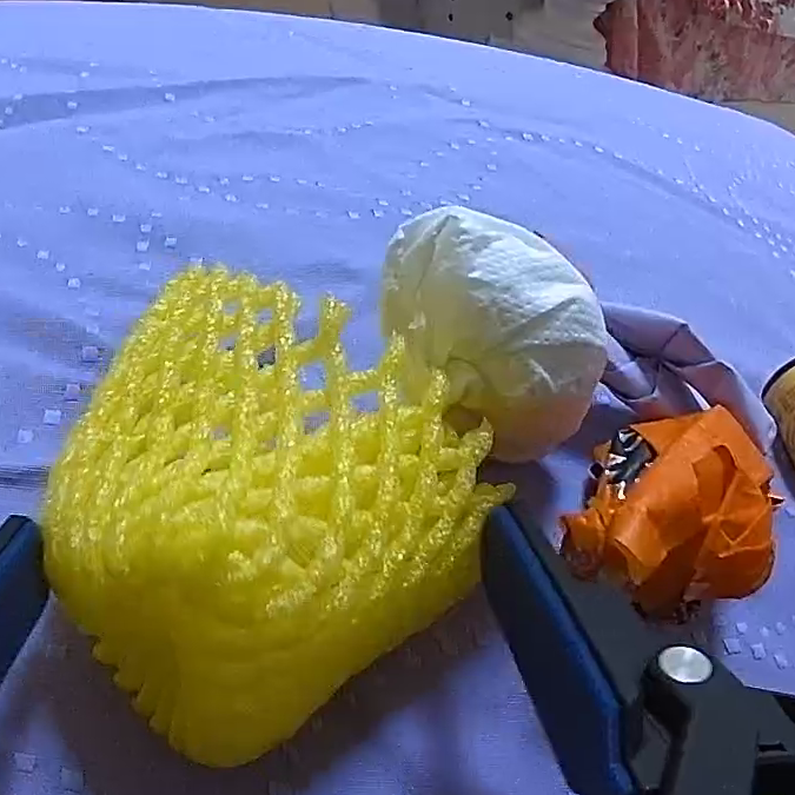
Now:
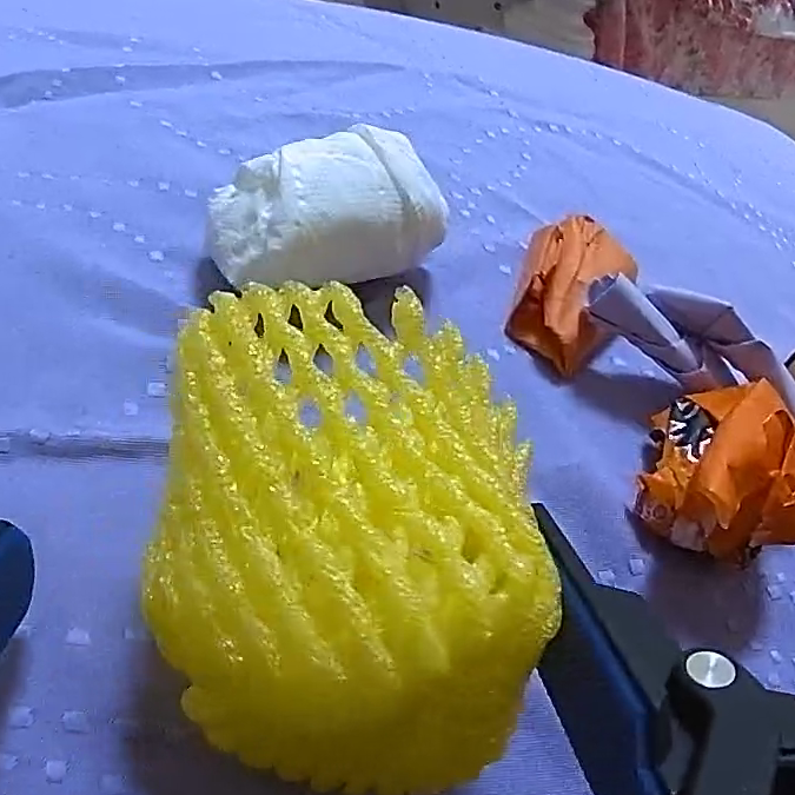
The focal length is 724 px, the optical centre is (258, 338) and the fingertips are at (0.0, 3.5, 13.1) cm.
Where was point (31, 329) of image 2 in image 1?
out of view
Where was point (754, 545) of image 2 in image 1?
[691, 600]
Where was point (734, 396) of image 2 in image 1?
[682, 426]
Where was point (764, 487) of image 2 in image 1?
[698, 535]
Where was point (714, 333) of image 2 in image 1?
[670, 354]
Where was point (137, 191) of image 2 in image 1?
[66, 218]
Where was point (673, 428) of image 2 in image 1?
[611, 462]
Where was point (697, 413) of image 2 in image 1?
[639, 446]
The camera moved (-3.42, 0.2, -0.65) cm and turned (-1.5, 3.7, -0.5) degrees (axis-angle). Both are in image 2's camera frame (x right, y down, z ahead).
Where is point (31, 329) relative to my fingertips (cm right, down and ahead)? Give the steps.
Match in image 1: out of view, so can't triangulate
Depth ≈ 16.9 cm
Right of the camera ≈ -5.5 cm
Down from the camera ≈ -0.2 cm
From the fingertips = (right, down, depth) - fingertips = (-5.5, -0.2, 16.9) - (0.0, 3.5, 13.1) = (-5.5, -3.7, 3.8) cm
If I closed now, would that point be between the fingertips? no
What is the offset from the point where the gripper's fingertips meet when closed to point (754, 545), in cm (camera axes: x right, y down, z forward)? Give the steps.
Match in image 1: (691, 600)
Lens distortion: too large to triangulate
Depth ≈ 12.7 cm
Right of the camera ≈ 10.9 cm
Down from the camera ≈ 4.6 cm
From the fingertips = (right, down, depth) - fingertips = (10.9, 4.6, 12.7) - (0.0, 3.5, 13.1) = (10.9, 1.1, -0.4) cm
If I closed now, would that point be between the fingertips? no
